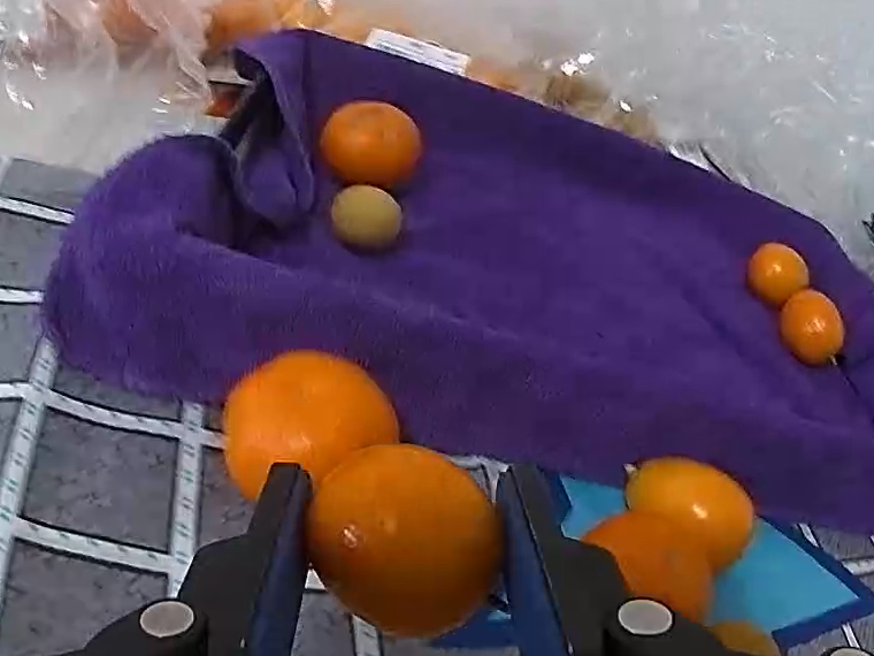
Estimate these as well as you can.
<question>A robot reported the orange @ (x=404, y=536) as the less distant object compared with the small yellow-green fruit @ (x=366, y=219). Was that report accurate?</question>
<answer>yes</answer>
<question>Pulled directly away from the camera, would the orange @ (x=404, y=536) lead the way ahead of the small yellow-green fruit @ (x=366, y=219)?</question>
<answer>no</answer>
